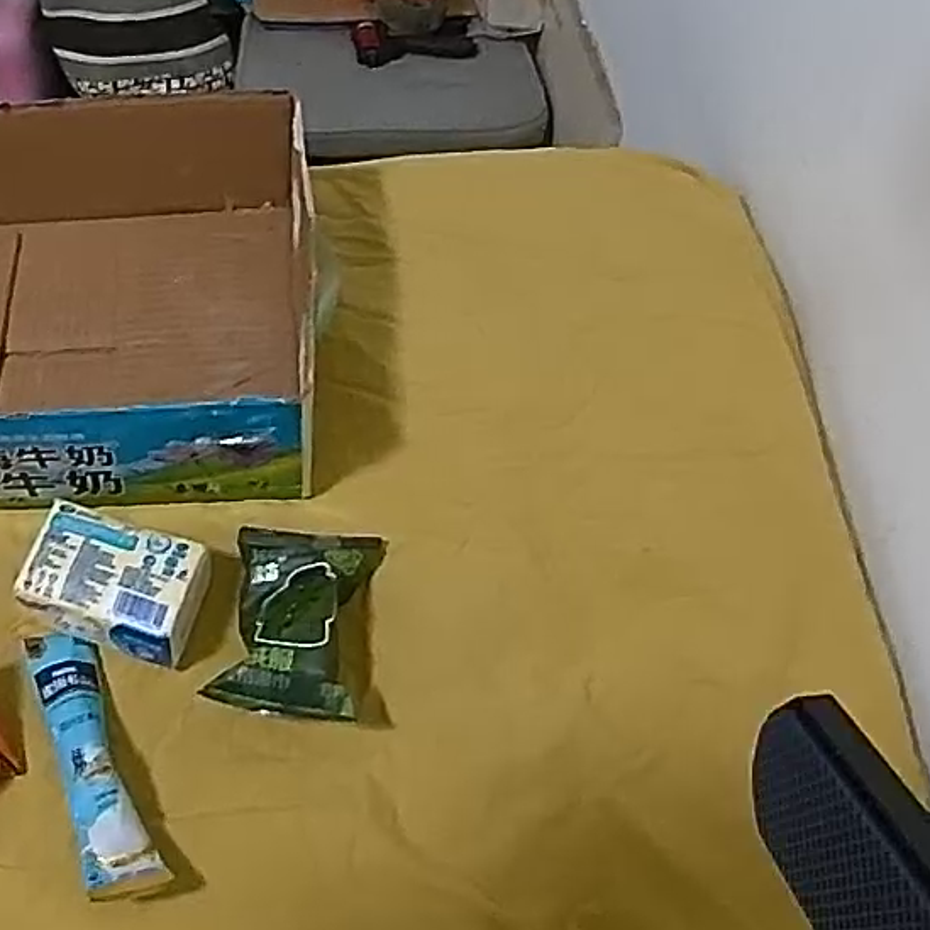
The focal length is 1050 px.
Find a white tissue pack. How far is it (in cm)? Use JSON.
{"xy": [116, 581], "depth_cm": 53.1}
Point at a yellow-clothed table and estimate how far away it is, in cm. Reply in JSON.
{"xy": [497, 864], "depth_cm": 47.1}
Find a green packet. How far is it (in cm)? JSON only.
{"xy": [298, 627], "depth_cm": 51.7}
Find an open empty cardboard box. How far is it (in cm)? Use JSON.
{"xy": [55, 285], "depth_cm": 69.1}
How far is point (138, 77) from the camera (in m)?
1.285
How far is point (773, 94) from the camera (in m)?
0.673
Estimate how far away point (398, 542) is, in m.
0.577
